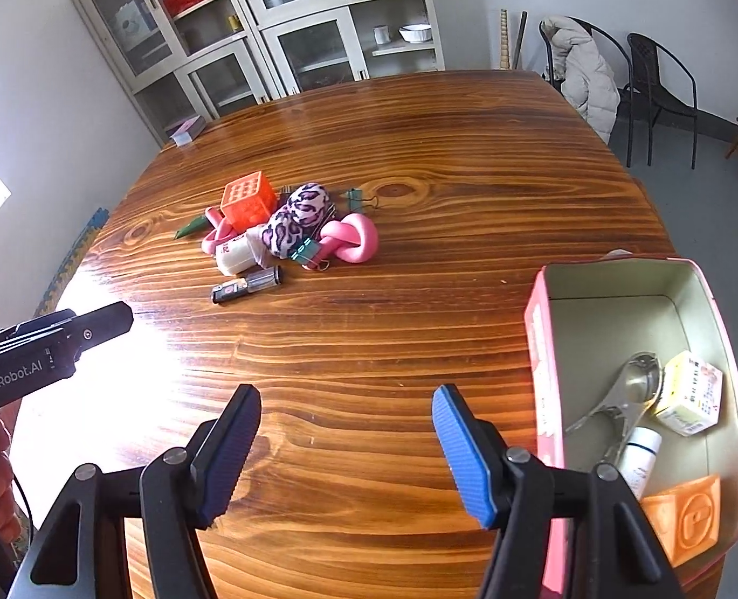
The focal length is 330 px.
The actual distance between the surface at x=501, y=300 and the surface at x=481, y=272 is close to three centimetres.
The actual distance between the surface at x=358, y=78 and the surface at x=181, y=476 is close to one hundred seventy-three centimetres.
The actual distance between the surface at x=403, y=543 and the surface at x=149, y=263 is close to forty-eight centimetres.
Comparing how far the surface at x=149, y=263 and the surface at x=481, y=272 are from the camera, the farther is the surface at x=149, y=263.
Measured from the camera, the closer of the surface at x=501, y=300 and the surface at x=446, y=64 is the surface at x=501, y=300.
